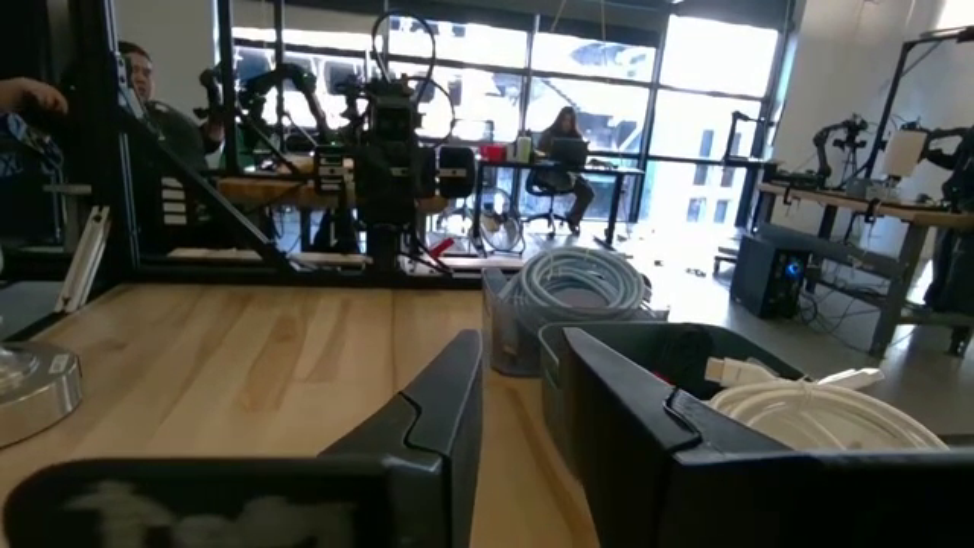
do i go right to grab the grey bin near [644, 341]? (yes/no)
yes

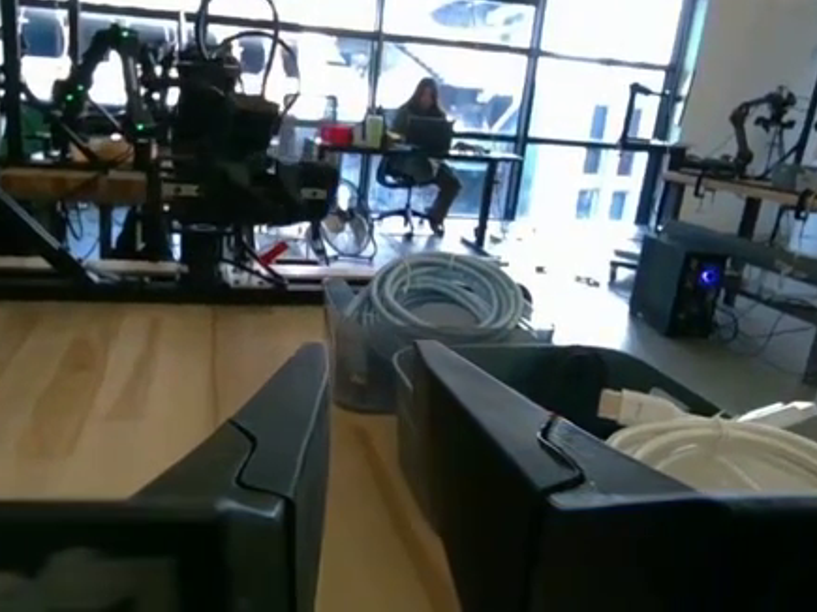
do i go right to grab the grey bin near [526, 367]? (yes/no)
yes

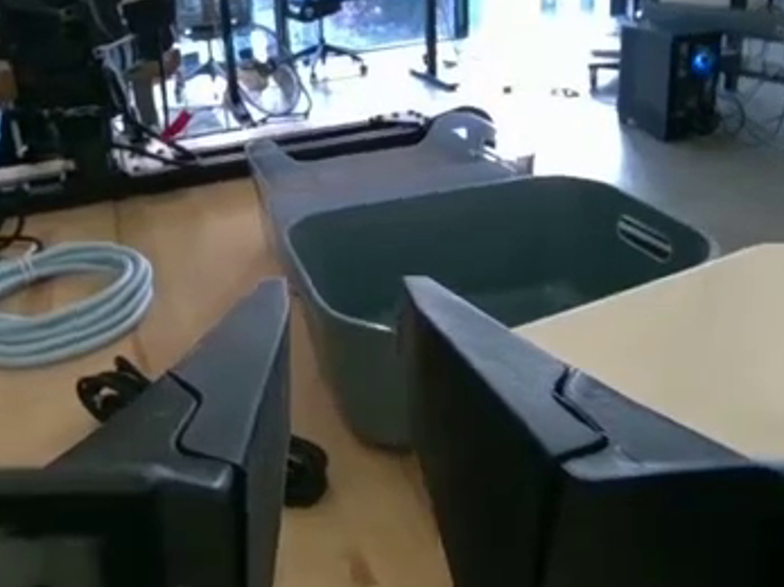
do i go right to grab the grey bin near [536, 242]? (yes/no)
yes

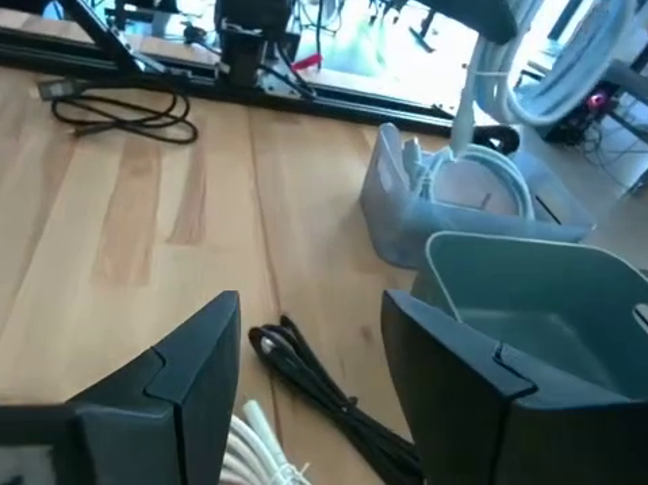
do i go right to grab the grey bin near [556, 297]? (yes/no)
yes

